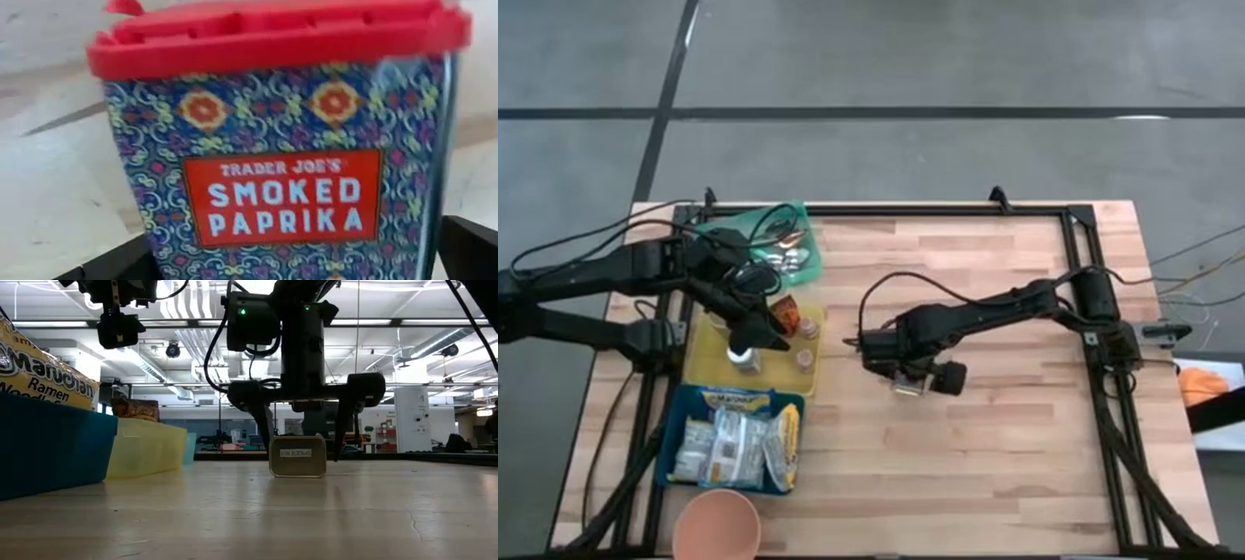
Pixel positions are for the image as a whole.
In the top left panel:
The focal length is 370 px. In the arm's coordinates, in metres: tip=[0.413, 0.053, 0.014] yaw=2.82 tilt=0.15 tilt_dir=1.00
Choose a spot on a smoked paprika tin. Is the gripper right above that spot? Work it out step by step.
Smoked paprika tin: pixel (284, 188)
Going straight down, the gripper lands at: (323, 236)
Offset right in the image ≈ -0.009 m
Offset up in the image ≈ 0.032 m
Image right, in the arm's axes = (cos(yaw), sin(yaw)) = (cos(2.82), sin(2.82)) = (-0.949, 0.316)
Image up, in the arm's axes = (-sin(yaw), cos(yaw)) = (-0.316, -0.949)
Move = offset right * image right + offset up * image up = -0.009 * (-0.949, 0.316) + 0.032 * (-0.316, -0.949) = (-0.002, -0.033) m
Goal = tip + move = (0.413, 0.053) + (-0.002, -0.033) = (0.411, 0.020) m
Length of the move = sqrt((-0.002)^2 + (-0.033)^2) = 0.033 m
Lined up (within 0.02 m)? 0.033 >= 0.02, so no
